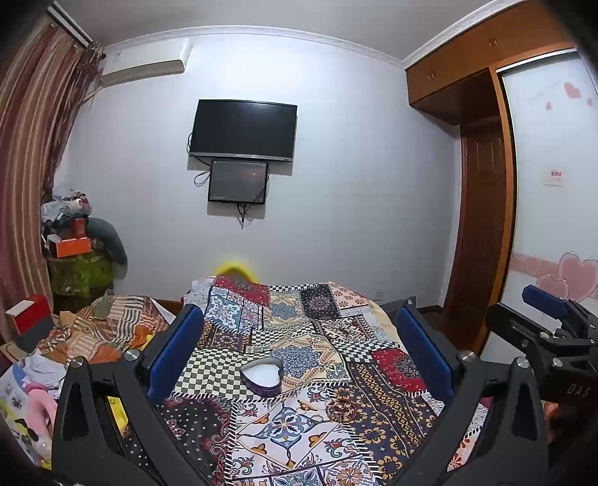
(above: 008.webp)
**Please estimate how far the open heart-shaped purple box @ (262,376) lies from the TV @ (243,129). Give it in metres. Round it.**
1.5 meters

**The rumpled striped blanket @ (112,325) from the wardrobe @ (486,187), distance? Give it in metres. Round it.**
2.8 meters

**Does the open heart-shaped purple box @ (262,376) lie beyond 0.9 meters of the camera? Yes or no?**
no

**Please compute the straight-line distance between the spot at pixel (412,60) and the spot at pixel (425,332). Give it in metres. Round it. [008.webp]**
2.5 meters

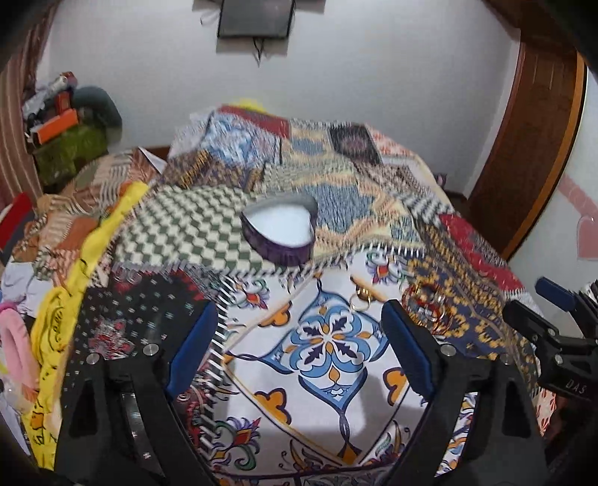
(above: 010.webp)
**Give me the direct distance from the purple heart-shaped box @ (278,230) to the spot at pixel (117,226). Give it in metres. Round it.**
0.3 meters

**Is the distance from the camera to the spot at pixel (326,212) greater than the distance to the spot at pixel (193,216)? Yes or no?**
yes

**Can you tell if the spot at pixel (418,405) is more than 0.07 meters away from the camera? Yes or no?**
yes

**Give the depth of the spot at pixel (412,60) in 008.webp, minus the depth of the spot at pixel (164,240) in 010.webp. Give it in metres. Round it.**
1.2 meters

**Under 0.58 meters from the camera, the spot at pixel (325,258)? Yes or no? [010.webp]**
yes

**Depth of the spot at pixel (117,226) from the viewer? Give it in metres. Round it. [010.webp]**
0.3 meters

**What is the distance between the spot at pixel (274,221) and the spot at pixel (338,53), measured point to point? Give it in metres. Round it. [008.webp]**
1.6 meters

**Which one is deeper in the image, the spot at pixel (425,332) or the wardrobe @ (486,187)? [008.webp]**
the wardrobe @ (486,187)

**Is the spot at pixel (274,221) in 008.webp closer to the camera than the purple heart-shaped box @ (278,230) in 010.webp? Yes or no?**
no

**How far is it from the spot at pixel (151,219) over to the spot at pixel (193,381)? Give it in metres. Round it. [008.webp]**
1.4 meters

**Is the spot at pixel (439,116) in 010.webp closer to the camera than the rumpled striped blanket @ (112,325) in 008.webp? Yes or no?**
no

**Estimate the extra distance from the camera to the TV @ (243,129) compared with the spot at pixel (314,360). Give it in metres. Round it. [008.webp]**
0.9 meters

